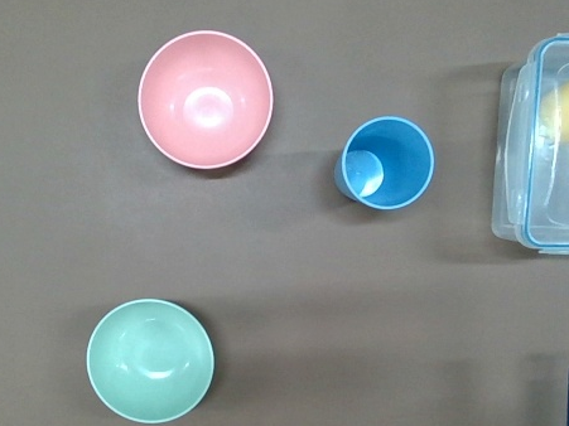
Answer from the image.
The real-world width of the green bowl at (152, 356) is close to fourteen centimetres.
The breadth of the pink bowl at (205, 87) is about fourteen centimetres.
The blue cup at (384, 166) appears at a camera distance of fifty-three centimetres.
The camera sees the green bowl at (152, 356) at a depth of fifty-six centimetres.
